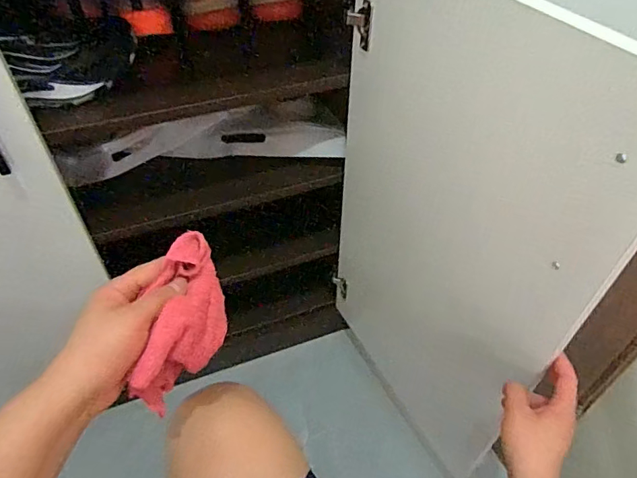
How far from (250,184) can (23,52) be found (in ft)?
1.302

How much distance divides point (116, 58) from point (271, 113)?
0.855ft

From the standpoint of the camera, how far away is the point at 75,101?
605 millimetres

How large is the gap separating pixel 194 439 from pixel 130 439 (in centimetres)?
52.7

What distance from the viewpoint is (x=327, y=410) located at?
0.999 m

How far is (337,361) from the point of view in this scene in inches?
42.44

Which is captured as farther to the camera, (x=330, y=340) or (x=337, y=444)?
(x=330, y=340)

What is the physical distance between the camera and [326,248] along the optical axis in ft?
3.215

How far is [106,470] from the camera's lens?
87.1cm

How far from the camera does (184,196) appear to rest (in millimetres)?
853

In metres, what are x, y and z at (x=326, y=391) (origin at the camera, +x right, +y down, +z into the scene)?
(0.018, 0.332, 1.028)

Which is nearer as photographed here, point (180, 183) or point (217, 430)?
point (217, 430)

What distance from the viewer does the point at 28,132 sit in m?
0.556

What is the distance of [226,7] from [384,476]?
2.911ft

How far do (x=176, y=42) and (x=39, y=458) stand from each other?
62.9cm

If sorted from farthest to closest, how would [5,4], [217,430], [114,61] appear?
[114,61]
[5,4]
[217,430]

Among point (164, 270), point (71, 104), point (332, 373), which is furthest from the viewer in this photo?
point (332, 373)

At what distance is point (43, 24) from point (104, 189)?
0.928ft

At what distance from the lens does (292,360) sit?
1.081 m

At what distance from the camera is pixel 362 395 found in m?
1.013

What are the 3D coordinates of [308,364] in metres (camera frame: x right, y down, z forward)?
(-0.024, 0.286, 1.075)

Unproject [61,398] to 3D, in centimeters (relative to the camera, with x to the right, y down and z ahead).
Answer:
(-17.5, 10.9, 32.2)

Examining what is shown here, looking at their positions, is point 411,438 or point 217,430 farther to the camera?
point 411,438
